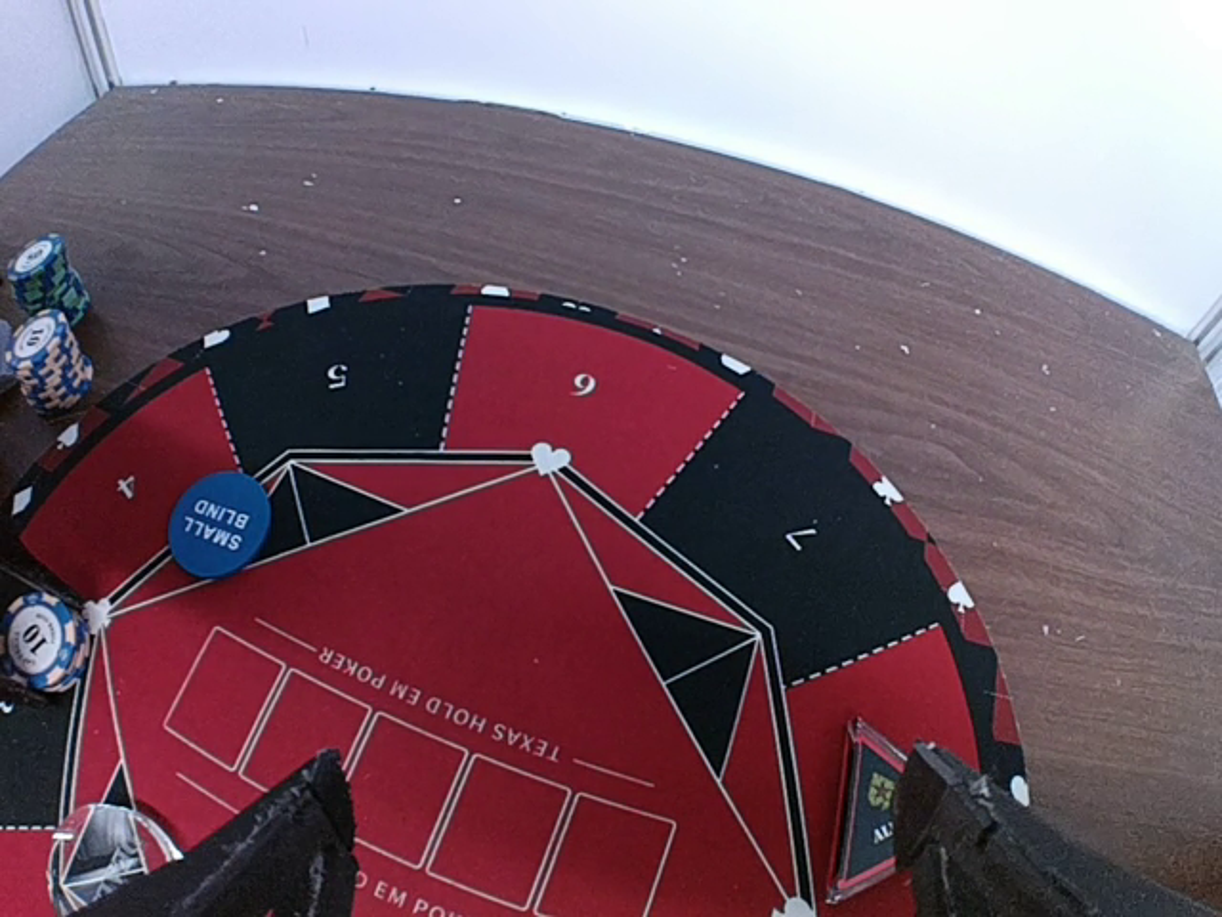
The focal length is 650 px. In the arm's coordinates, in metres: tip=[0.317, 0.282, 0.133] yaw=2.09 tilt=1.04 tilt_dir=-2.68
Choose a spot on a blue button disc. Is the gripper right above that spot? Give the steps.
Blue button disc: pixel (222, 516)
Spot straight below the gripper: (596, 830)
Error right in the image ≈ -0.155 m
Error up in the image ≈ 0.105 m
Image right, in the arm's axes = (cos(yaw), sin(yaw)) = (cos(2.09), sin(2.09)) = (-0.496, 0.868)
Image up, in the arm's axes = (-sin(yaw), cos(yaw)) = (-0.868, -0.496)
Move = error right · image right + error up · image up = -0.155 · (-0.496, 0.868) + 0.105 · (-0.868, -0.496) = (-0.014, -0.187) m
New position = tip + move = (0.317, 0.282) + (-0.014, -0.187) = (0.303, 0.095) m
Length of the move = √((-0.014)² + (-0.187)²) = 0.188 m
Lined up (within 0.02 m)? 0.188 ≥ 0.02, so no
